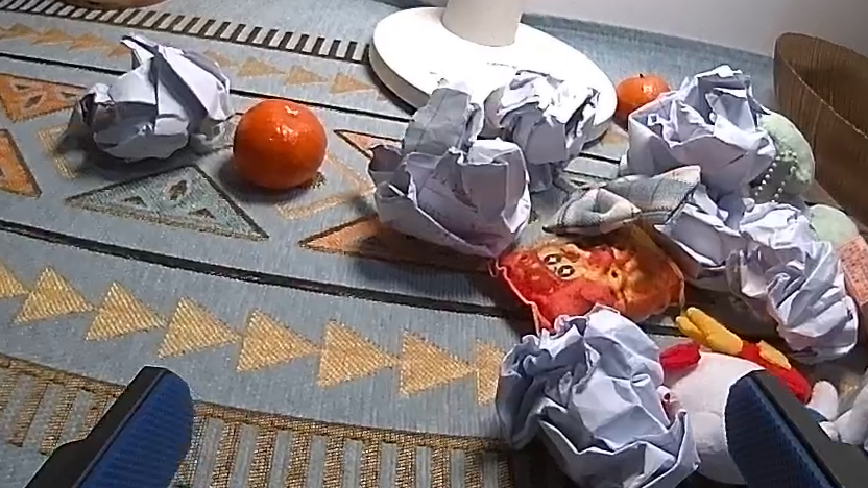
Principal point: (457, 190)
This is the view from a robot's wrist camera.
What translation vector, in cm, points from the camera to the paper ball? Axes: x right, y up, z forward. 3.9, -6.0, 16.2
